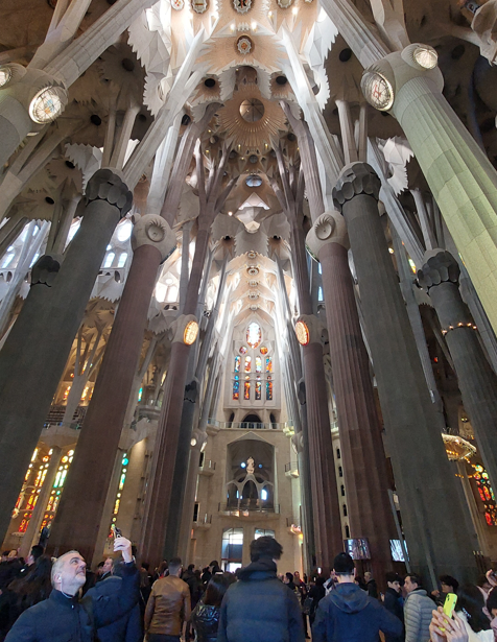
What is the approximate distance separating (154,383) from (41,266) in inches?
542

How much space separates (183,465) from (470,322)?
35.6 feet

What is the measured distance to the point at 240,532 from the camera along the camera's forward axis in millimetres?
25380

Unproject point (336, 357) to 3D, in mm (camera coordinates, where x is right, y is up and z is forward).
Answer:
(2044, -848, 9914)

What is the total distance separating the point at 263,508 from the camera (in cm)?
2576

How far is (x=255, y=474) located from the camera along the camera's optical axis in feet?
93.3

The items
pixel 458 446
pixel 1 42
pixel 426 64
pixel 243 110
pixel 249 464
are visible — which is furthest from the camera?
pixel 249 464

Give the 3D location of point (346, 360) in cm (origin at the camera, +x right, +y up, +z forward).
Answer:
(222, -90, 975)

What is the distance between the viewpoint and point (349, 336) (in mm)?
10076

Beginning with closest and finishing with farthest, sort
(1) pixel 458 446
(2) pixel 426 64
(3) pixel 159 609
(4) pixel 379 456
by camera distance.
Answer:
(3) pixel 159 609
(2) pixel 426 64
(4) pixel 379 456
(1) pixel 458 446

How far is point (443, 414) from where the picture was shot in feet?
60.5

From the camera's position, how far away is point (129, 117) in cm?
1186

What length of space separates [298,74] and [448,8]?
227 inches

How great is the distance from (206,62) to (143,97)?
6.07 metres

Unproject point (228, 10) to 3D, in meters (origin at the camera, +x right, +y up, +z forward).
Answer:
(-0.81, 12.10, 16.28)

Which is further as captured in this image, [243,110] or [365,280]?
[243,110]

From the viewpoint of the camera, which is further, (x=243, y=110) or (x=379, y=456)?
(x=243, y=110)

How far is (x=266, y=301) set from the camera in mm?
31961

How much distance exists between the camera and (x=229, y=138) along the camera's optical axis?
21.2m

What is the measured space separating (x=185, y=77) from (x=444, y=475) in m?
14.6

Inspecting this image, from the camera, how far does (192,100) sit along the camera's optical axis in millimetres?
17590

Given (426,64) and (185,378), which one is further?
(185,378)

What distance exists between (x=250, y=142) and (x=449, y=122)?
1708 centimetres
